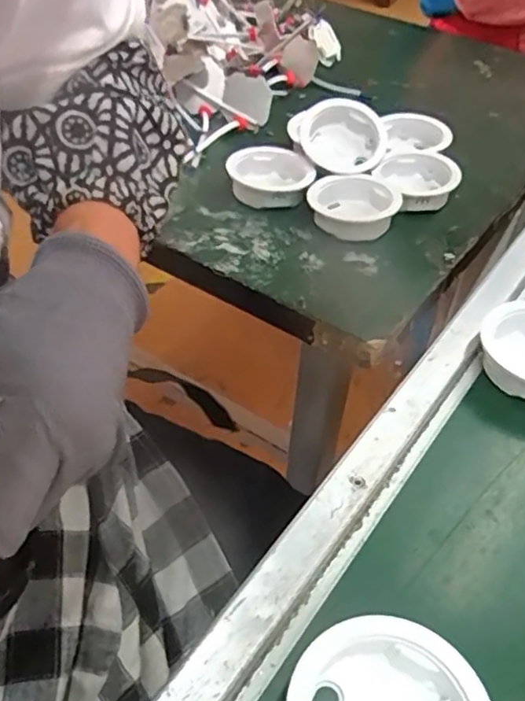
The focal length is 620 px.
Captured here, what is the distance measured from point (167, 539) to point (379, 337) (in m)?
0.198

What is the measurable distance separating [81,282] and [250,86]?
446 millimetres

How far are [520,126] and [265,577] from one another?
1.996ft

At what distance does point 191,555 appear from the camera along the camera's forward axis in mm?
412

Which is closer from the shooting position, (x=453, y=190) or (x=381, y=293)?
(x=381, y=293)

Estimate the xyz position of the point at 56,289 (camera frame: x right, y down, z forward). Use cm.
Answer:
(-8.4, -2.4, 25.7)

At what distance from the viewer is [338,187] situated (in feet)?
1.781

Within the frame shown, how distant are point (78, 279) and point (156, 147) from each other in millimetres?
117

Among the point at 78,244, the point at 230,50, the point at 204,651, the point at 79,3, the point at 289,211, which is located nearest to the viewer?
the point at 204,651

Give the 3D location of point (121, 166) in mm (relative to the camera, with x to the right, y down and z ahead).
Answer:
(-69, -88, 317)

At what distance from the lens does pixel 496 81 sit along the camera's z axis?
2.522 feet

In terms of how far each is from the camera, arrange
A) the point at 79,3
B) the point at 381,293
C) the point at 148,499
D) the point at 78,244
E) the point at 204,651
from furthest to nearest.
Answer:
the point at 381,293 > the point at 148,499 > the point at 79,3 > the point at 78,244 > the point at 204,651

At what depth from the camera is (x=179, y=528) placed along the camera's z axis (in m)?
0.417

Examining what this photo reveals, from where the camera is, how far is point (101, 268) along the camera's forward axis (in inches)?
10.79

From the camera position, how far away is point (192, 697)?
21.7cm

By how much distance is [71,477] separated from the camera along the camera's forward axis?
0.751 feet

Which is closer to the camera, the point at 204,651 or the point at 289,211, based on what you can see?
the point at 204,651

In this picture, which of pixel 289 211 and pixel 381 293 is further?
pixel 289 211

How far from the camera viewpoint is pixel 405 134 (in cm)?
62.8

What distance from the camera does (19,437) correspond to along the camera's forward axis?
0.216m

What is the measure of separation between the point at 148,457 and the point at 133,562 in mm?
86

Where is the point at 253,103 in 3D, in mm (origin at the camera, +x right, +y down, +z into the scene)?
(-9, -238, 642)

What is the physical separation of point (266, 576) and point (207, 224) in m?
0.330
